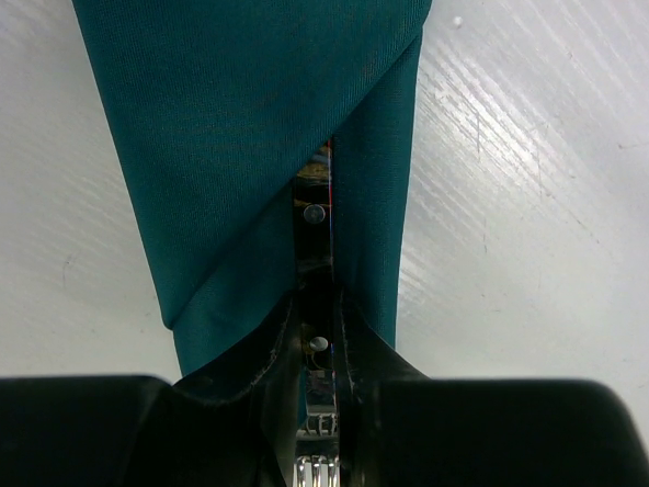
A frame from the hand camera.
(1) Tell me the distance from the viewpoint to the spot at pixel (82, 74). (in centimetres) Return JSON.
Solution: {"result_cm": 12.1}
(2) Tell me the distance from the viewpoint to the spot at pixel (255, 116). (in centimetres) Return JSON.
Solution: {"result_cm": 12.5}
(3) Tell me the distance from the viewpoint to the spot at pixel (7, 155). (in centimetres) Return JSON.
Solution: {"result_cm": 13.1}
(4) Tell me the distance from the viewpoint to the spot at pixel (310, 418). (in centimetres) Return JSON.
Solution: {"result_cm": 15.0}
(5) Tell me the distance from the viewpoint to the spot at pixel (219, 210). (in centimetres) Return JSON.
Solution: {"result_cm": 13.6}
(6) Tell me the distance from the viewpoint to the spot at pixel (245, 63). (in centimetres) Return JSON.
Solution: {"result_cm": 11.8}
